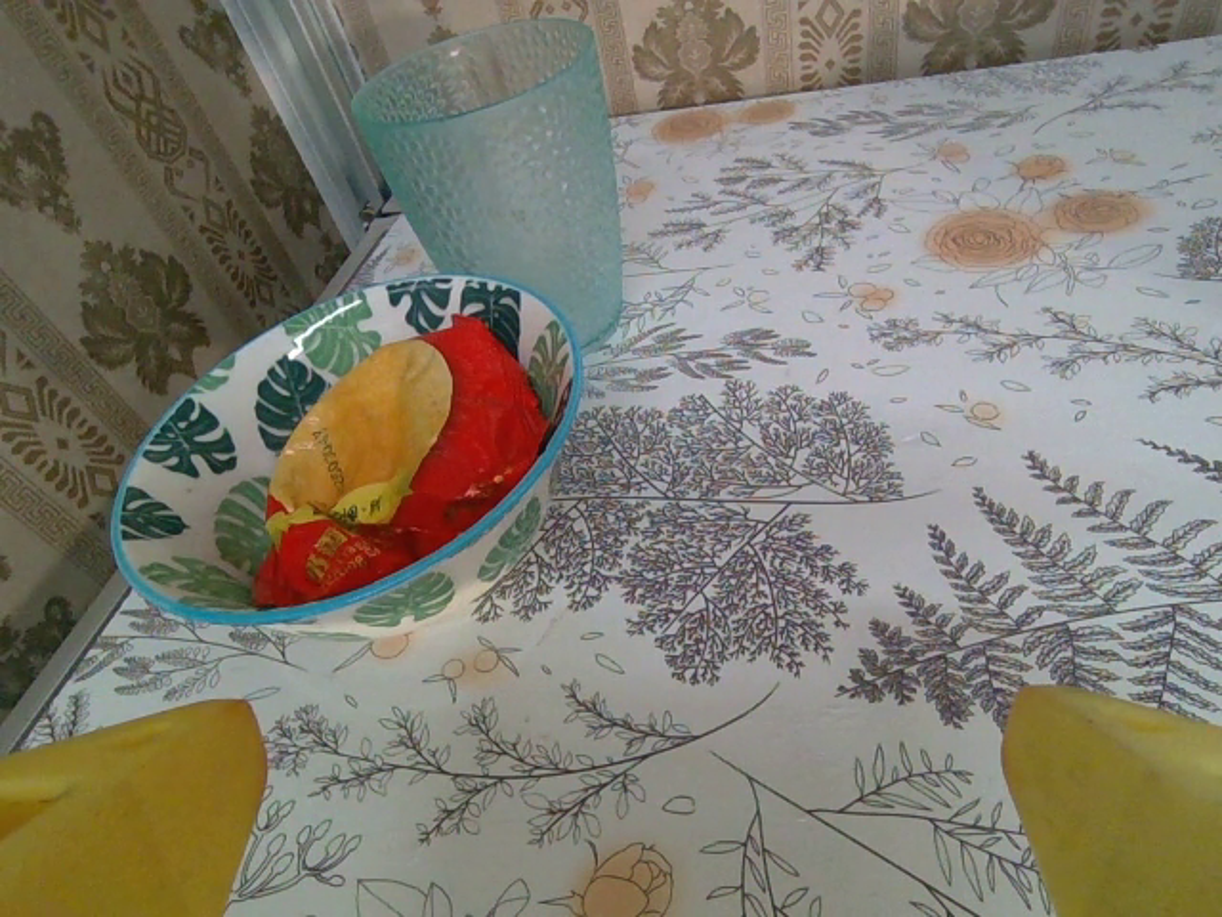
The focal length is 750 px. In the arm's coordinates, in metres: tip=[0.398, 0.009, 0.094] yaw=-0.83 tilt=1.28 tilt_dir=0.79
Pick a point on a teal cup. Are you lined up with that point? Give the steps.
Teal cup: pixel (499, 170)
Where the gripper would land if it went straight down: (706, 913)
Offset right in the image: about -0.033 m
Offset up in the image: about 0.167 m
Image right, in the arm's axes = (cos(yaw), sin(yaw)) = (cos(-0.83), sin(-0.83)) = (0.675, -0.738)
Image up, in the arm's axes = (-sin(yaw), cos(yaw)) = (0.738, 0.675)
Move = offset right * image right + offset up * image up = -0.033 * (0.675, -0.738) + 0.167 * (0.738, 0.675) = (0.101, 0.137) m
Goal = tip + move = (0.398, 0.009) + (0.101, 0.137) = (0.499, 0.146) m
Length of the move = sqrt(0.101^2 + 0.137^2) = 0.170 m
Lined up (within 0.02 m)? 0.170 >= 0.02, so no
